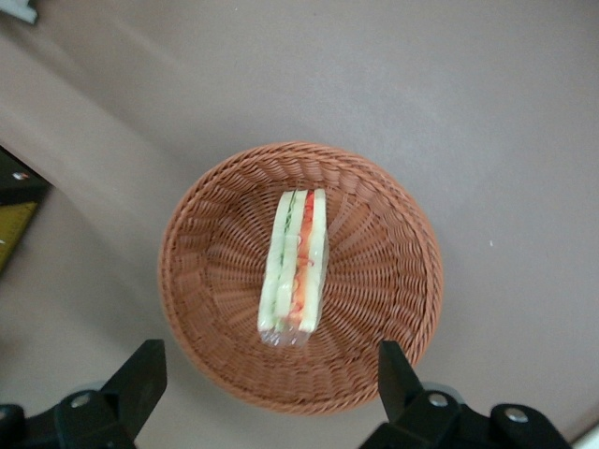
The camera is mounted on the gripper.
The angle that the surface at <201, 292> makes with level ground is 56°.
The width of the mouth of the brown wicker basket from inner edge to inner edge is 0.274 m.
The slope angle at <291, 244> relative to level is 47°.
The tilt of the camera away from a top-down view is 13°.
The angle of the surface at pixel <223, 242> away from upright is 84°.
